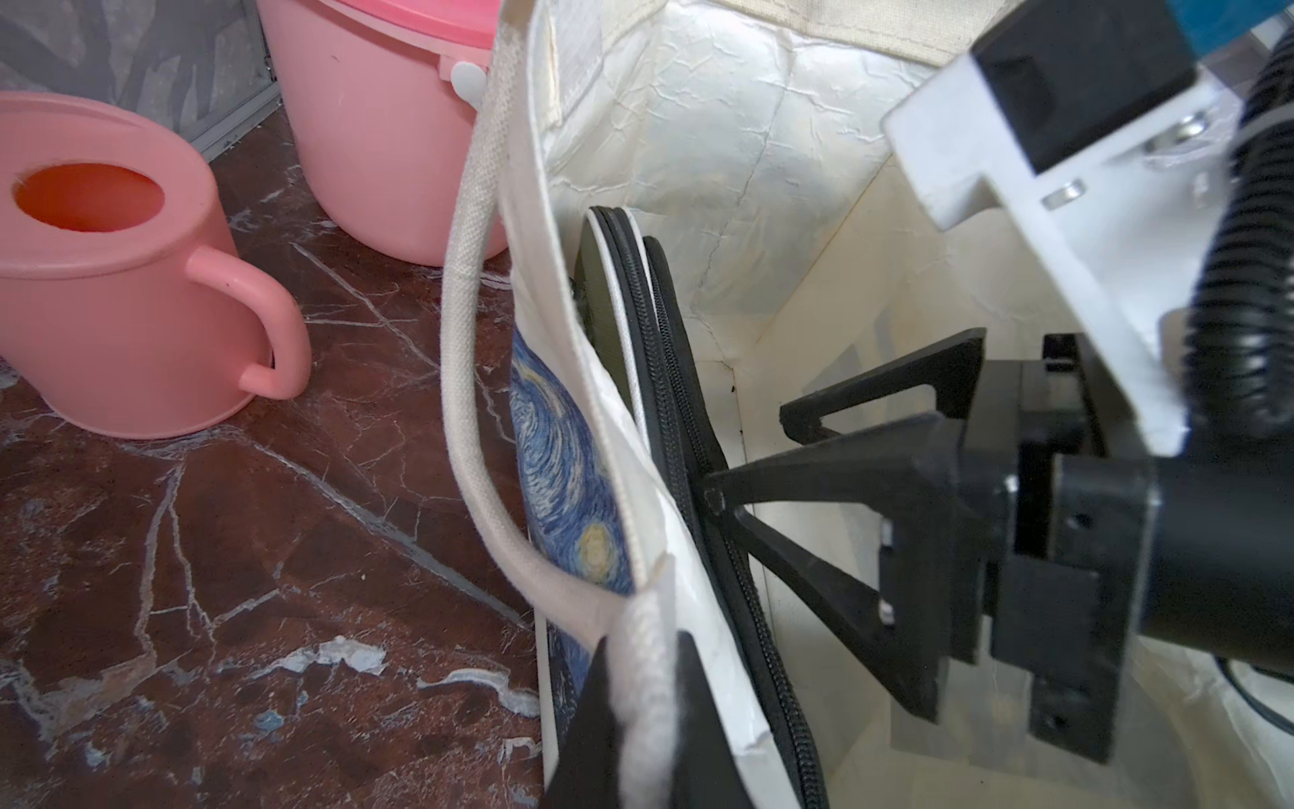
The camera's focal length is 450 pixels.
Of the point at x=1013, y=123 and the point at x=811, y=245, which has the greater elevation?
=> the point at x=1013, y=123
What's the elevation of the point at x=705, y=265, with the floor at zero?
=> about 123mm
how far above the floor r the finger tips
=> about 198mm
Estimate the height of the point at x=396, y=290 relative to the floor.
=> about 0mm
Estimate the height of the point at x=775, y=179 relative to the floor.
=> about 195mm
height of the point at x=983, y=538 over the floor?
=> about 240mm
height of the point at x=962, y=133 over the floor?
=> about 278mm
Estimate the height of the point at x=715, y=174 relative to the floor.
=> about 186mm
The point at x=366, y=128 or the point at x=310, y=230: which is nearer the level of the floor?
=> the point at x=310, y=230
